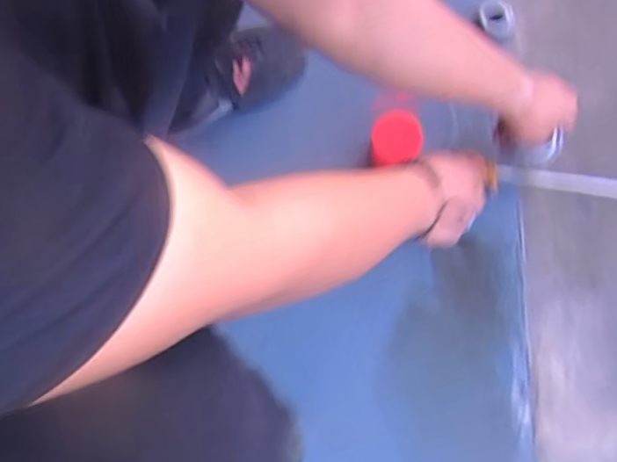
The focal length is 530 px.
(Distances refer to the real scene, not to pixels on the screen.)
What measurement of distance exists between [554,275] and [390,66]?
0.35 meters

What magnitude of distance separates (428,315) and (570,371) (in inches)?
6.87

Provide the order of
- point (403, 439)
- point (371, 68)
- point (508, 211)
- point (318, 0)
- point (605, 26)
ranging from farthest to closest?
point (605, 26)
point (508, 211)
point (403, 439)
point (371, 68)
point (318, 0)

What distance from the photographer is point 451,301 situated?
0.65 m

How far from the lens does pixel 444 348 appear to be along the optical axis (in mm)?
636

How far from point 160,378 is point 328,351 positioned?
0.40m

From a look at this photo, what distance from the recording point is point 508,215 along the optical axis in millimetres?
670

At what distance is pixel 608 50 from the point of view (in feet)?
2.48

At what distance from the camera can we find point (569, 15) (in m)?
0.77

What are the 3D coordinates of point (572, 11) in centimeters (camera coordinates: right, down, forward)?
(38.8, -32.2, 78.0)

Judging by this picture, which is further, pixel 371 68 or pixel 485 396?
pixel 485 396

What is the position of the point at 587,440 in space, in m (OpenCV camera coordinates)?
(0.313, 0.235, 0.595)

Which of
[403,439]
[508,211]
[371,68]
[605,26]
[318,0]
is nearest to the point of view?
[318,0]

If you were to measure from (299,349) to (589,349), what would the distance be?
1.135 ft

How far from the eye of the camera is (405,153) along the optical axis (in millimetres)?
655

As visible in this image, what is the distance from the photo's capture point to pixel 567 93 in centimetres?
62.3

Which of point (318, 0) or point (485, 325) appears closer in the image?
point (318, 0)

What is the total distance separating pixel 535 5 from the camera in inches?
30.72

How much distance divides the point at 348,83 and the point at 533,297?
1.174 ft

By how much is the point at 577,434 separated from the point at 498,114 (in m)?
0.38

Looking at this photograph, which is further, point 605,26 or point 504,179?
point 605,26

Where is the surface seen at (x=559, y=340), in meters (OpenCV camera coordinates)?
(0.298, 0.130, 0.630)

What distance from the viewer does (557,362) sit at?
2.049 feet
